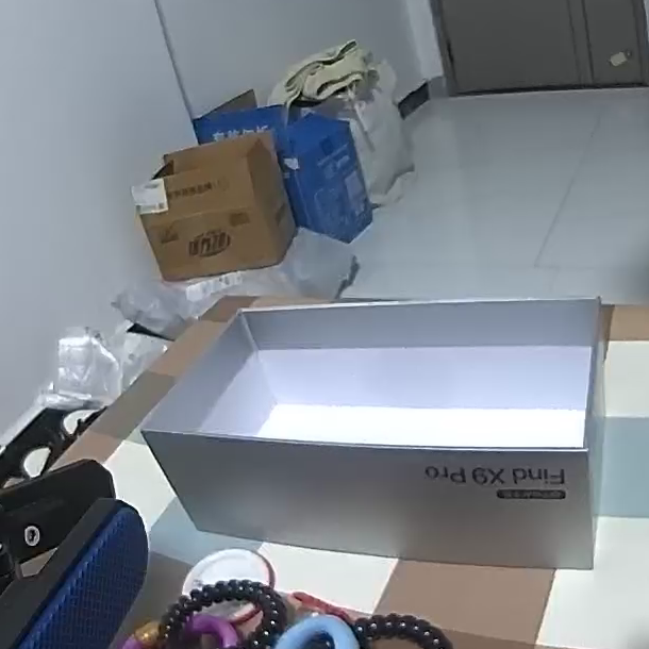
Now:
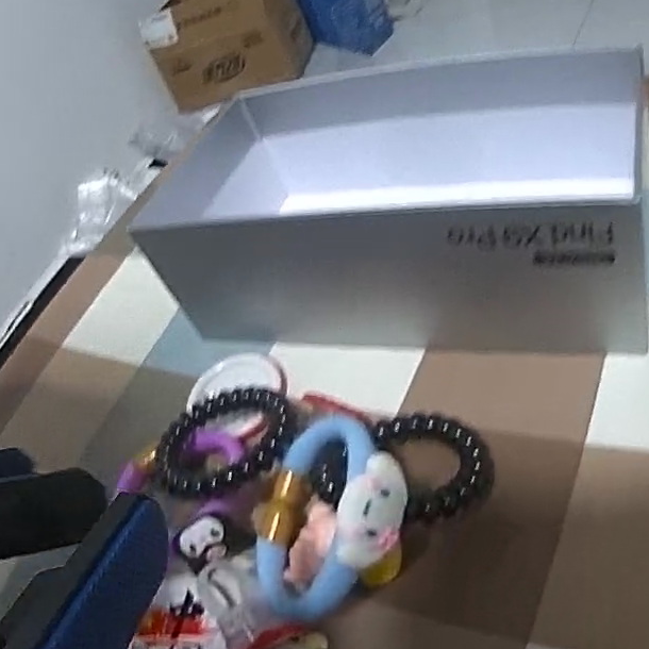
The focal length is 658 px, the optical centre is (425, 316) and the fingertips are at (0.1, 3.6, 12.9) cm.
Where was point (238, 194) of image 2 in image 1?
[234, 403]
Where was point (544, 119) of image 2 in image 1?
[510, 358]
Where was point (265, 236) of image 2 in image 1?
[260, 452]
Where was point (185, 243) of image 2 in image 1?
[187, 448]
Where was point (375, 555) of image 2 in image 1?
out of view
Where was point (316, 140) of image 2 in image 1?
[306, 358]
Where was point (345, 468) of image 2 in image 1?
out of view
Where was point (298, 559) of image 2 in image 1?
out of view
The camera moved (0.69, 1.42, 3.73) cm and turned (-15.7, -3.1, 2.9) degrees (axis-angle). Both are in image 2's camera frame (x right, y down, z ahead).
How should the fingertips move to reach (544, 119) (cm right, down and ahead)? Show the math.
In image 1: (510, 358)
Lens distortion: too large to triangulate
Estimated depth ≈ 25.8 cm
Right of the camera ≈ 4.9 cm
Down from the camera ≈ -8.1 cm
Offset = (right, down, depth) − fingertips = (4.9, -8.1, 25.8) − (0.1, 3.6, 12.9) = (4.8, -11.7, 12.9) cm
Would closing now pinch that exact spot? no
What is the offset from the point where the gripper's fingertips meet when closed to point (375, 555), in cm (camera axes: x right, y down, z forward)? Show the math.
In image 1: out of view, so can't triangulate
Estimated depth ≈ 15.1 cm
Right of the camera ≈ -1.2 cm
Down from the camera ≈ 5.7 cm
Offset = (right, down, depth) − fingertips = (-1.2, 5.7, 15.1) − (0.1, 3.6, 12.9) = (-1.3, 2.1, 2.2) cm
Would closing now pinch that exact spot? no
